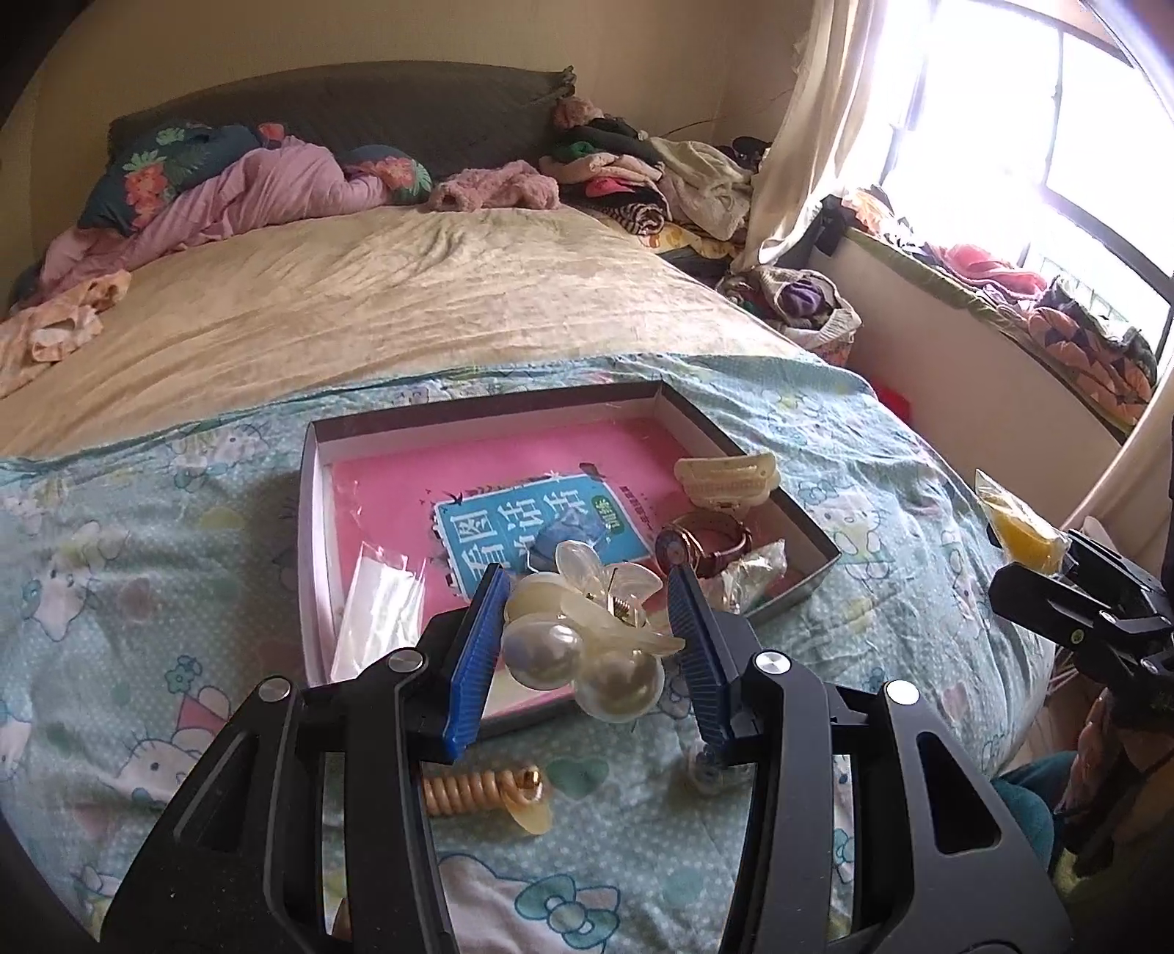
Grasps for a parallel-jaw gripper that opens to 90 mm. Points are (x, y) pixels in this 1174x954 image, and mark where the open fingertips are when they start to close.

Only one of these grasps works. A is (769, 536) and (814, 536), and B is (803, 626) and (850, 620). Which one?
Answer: A

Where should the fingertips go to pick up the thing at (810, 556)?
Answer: [[768, 525], [793, 490]]

